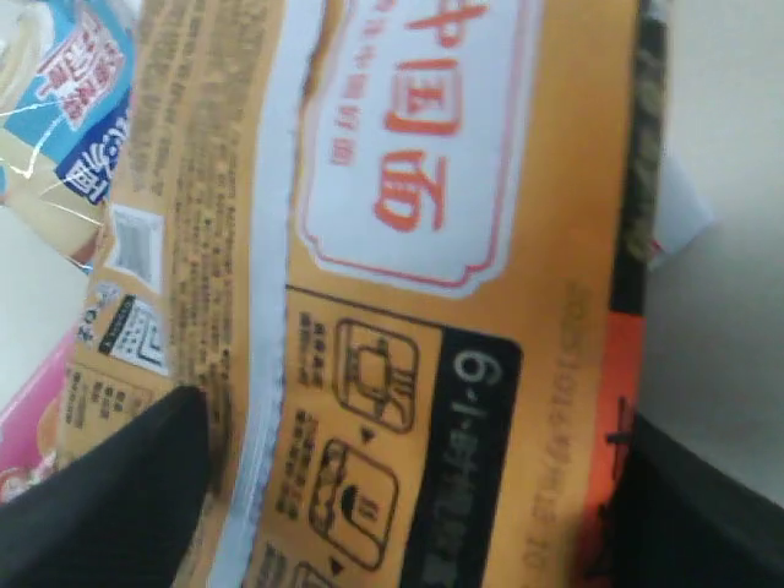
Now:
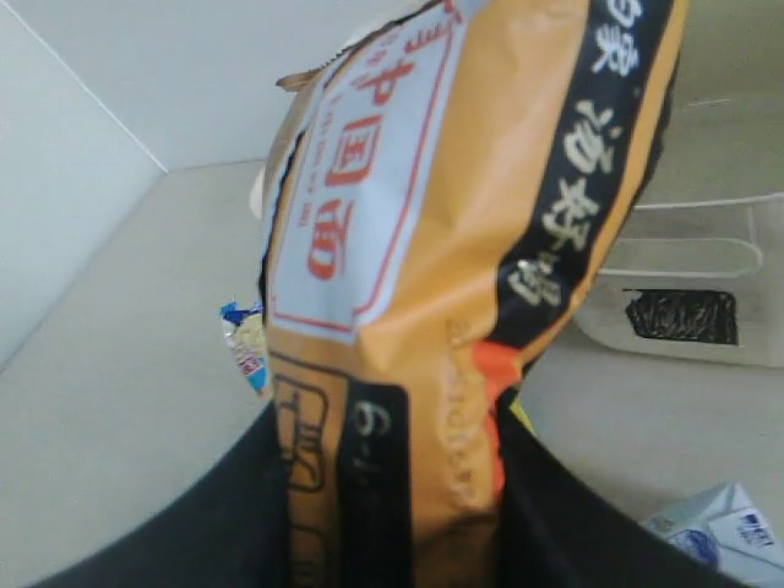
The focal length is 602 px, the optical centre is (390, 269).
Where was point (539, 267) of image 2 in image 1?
moved
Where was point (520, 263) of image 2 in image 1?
moved
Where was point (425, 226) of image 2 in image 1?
moved
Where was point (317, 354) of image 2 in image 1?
moved
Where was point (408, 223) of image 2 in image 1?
moved
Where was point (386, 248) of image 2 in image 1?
moved
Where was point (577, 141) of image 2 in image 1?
moved
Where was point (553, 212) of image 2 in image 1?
moved
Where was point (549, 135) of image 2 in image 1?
moved
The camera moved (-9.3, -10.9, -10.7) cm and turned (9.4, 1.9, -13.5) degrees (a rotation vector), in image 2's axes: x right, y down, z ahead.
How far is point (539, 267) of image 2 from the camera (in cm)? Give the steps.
In image 1: it moved, so can't triangulate
Depth by eye: about 7.8 cm
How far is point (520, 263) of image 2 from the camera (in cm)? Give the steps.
In image 1: it moved, so can't triangulate
Depth by eye: about 7.7 cm
